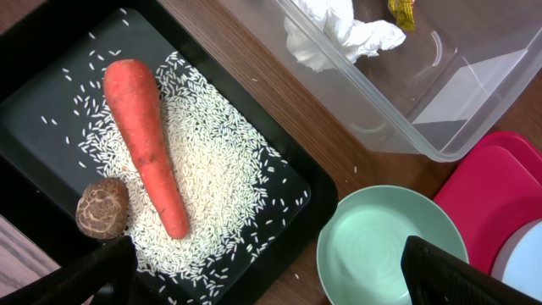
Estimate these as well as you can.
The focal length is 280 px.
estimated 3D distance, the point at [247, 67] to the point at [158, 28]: 0.09 m
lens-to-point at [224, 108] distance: 0.26 m
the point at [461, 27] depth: 0.28 m
